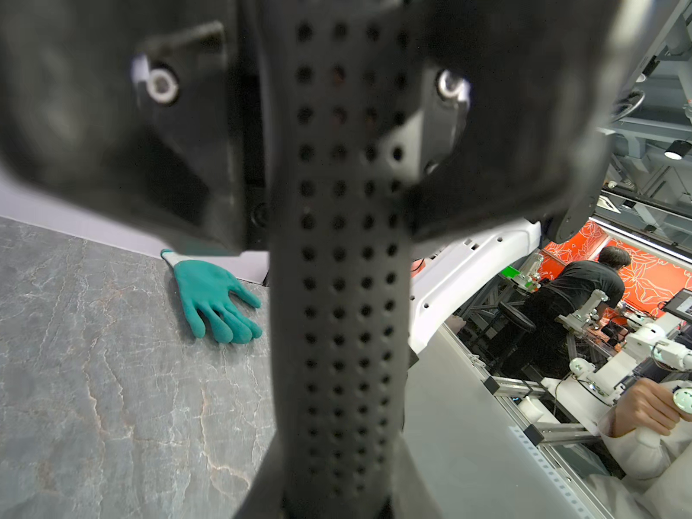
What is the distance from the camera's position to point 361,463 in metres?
0.06

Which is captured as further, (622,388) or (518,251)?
(622,388)

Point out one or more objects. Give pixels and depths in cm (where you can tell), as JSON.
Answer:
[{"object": "teal glove", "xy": [215, 299], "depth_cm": 41.6}, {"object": "dotted handle", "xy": [338, 278]}]

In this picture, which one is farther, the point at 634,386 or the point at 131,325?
the point at 634,386

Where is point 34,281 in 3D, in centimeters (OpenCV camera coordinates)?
(-35.0, 2.3, 30.6)

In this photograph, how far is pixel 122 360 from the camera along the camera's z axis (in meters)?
0.29

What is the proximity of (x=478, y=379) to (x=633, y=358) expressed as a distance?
34.5 cm

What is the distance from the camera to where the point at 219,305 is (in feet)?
1.33

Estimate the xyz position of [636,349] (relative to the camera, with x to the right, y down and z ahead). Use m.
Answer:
(0.661, 0.192, 0.709)

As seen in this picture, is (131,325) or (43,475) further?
(131,325)

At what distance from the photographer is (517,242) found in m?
0.32

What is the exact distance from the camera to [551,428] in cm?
66.3

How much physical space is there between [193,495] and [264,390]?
0.13m

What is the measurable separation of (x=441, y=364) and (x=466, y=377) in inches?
2.88

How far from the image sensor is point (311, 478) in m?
0.06

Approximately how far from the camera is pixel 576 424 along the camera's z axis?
72.6cm

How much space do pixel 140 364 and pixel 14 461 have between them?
0.11 metres

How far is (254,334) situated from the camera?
406 mm
